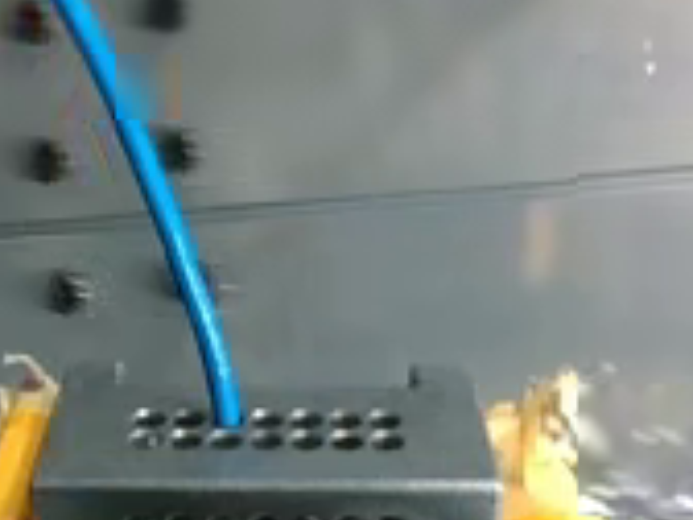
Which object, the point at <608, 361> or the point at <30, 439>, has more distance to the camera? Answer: Looks like the point at <608, 361>.
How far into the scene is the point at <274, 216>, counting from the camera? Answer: I'd estimate 0.281 meters.
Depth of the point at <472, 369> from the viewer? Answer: It's 0.281 meters away.
